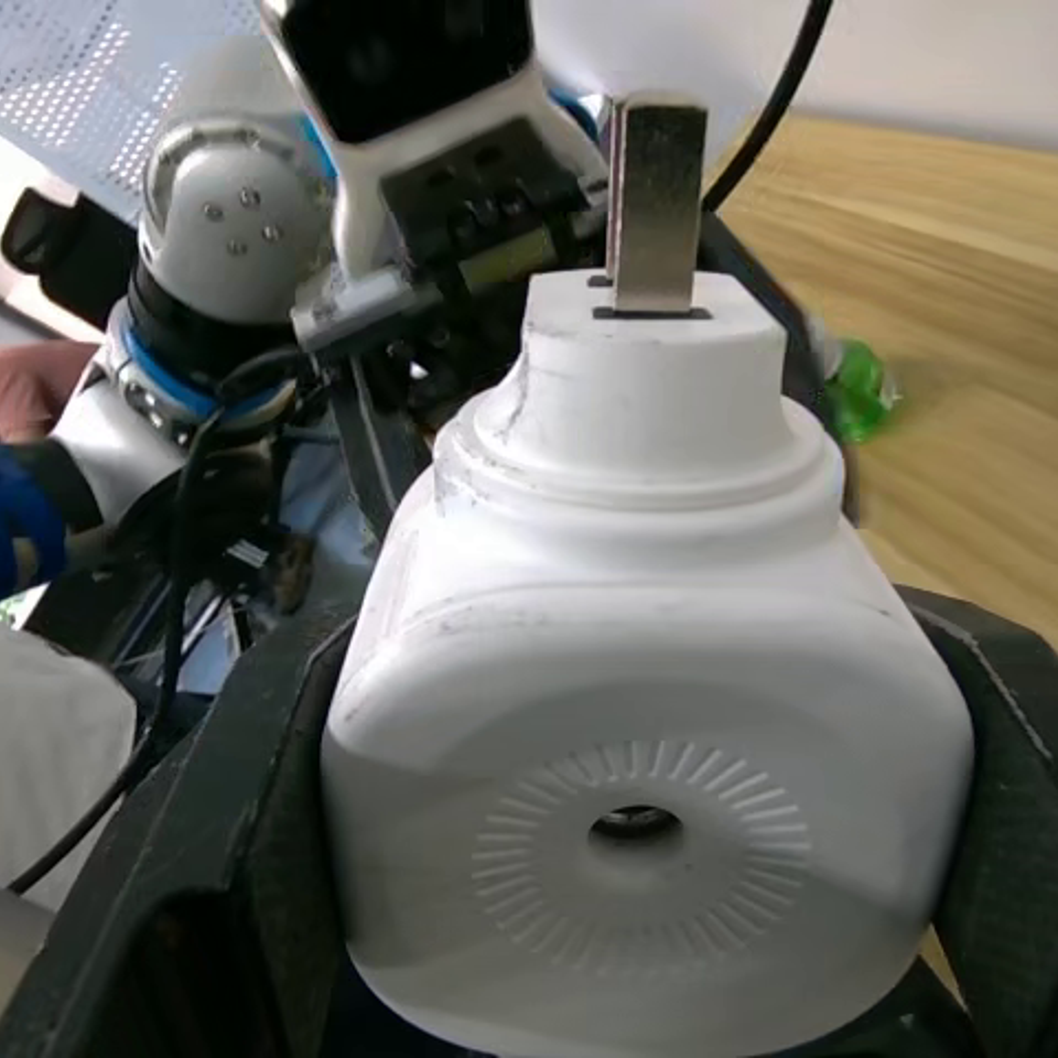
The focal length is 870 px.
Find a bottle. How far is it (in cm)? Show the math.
Location: (646, 750)
Edges: (344, 665), (942, 665)
Span in pixels = 942 − 344 = 598 px
Physical span ≈ 4.9 cm
Depth = focal length × physical span ÷ span in pixels = 870 × 4.9 ÷ 598 = 7.1 cm
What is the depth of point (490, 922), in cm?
7.9
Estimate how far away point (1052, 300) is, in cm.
39.2
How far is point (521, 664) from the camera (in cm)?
6.5
